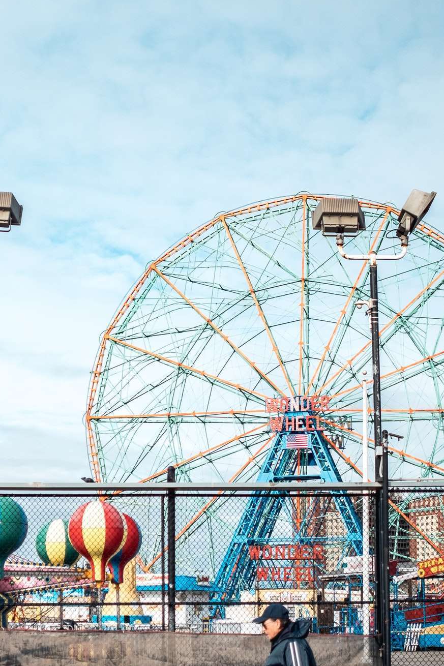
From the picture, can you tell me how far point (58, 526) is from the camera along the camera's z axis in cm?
4019

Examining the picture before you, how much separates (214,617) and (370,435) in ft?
52.4

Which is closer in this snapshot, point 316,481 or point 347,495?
point 347,495

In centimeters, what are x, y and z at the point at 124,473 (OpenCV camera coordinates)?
(-329, 475, 3421)

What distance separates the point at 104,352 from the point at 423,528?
12541 millimetres

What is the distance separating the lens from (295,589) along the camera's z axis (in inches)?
956

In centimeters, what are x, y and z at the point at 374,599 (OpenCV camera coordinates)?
(176, 306, 1152)

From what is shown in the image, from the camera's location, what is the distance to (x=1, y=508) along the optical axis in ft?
99.2

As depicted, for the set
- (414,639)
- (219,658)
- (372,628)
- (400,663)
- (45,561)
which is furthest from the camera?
(45,561)

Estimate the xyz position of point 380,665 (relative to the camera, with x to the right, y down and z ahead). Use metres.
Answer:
(1.71, 3.60, 10.83)

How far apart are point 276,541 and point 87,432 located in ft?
30.1

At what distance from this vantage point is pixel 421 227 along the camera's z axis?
34698 millimetres

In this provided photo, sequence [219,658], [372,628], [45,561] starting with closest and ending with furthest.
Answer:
[219,658]
[372,628]
[45,561]

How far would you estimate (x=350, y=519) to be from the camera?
28.9 m

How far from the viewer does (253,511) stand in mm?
30000

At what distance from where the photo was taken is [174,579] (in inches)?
425

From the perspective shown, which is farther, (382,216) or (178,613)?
(382,216)

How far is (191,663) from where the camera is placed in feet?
35.5

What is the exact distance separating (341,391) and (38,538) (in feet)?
47.0

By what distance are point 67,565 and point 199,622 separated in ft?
80.2

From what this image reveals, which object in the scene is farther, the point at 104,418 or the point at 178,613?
the point at 104,418

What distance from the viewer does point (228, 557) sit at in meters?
30.1

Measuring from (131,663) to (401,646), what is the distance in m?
21.2
